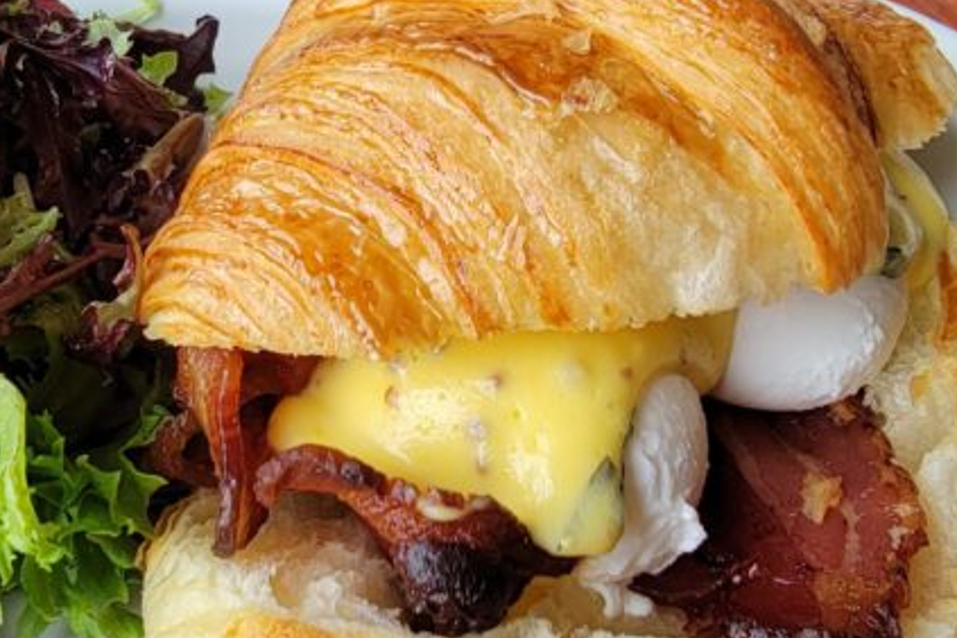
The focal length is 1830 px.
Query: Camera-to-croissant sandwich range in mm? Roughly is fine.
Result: About 251 mm from the camera.
